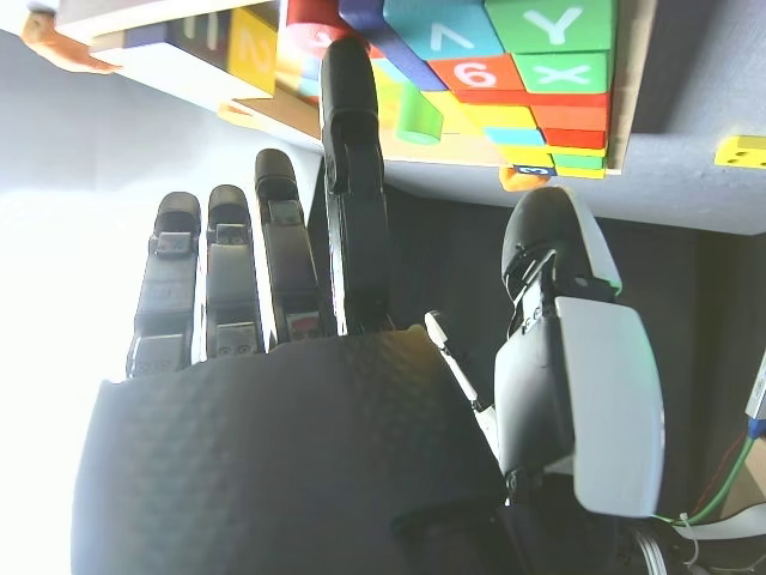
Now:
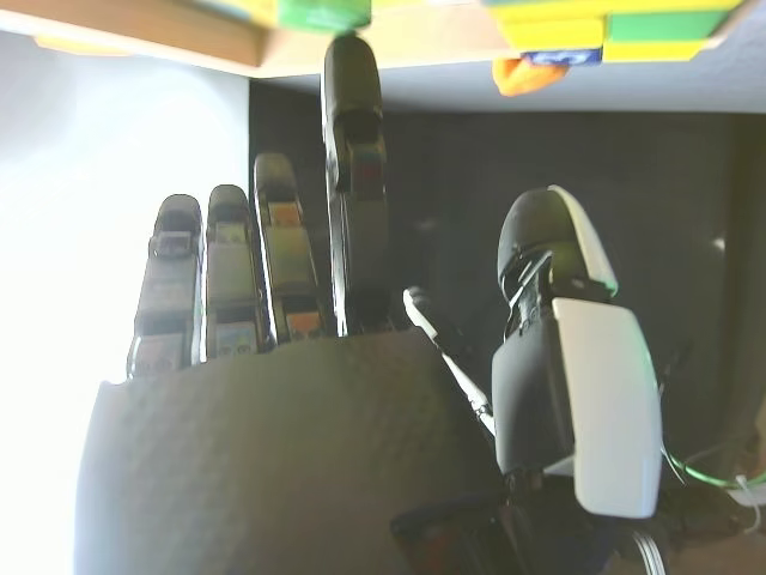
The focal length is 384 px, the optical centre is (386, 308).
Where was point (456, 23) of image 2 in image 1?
[479, 145]
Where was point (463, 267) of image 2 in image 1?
[460, 326]
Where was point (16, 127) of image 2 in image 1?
[162, 158]
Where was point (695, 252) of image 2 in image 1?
[652, 334]
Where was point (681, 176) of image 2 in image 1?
[640, 272]
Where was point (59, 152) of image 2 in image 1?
[183, 180]
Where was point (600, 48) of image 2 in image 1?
[553, 167]
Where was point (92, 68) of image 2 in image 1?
[221, 130]
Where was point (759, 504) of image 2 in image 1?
[698, 539]
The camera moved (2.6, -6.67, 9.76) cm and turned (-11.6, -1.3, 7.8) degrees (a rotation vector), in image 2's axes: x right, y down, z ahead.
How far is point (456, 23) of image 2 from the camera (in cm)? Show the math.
Same point in image 1: (479, 145)
Lens distortion: too large to triangulate
Depth by eye ≈ 16.4 cm
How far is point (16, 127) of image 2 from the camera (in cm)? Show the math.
Same point in image 1: (162, 158)
Lens distortion: too large to triangulate
Depth by eye ≈ 26.9 cm
